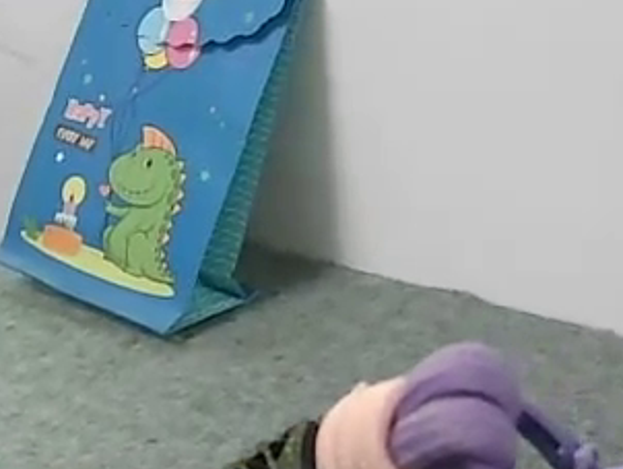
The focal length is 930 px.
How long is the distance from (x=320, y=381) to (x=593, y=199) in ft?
0.661

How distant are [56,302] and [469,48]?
34.7cm

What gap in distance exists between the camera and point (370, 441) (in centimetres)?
10.7

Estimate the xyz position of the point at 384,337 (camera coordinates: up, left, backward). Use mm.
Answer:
(-67, -47, -601)

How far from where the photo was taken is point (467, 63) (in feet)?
1.917

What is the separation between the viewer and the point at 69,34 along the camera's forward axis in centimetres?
77.5

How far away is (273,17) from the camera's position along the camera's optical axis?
614mm

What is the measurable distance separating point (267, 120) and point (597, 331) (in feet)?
0.842

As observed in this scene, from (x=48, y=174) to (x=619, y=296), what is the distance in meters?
0.415

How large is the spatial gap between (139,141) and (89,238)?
0.254 ft

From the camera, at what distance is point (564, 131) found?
0.558 metres

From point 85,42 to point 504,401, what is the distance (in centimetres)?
64.6

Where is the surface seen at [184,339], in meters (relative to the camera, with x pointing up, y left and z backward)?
(-0.069, 0.083, -0.626)

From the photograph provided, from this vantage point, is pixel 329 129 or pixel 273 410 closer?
pixel 273 410

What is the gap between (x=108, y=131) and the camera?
0.681 metres

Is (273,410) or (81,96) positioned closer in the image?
(273,410)

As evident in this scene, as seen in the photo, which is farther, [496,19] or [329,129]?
[329,129]

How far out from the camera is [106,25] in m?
0.693

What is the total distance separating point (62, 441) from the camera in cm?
53.3

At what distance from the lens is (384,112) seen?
63.7 centimetres

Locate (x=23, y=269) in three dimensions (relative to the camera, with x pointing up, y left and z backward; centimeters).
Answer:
(-2.6, 20.5, -70.8)
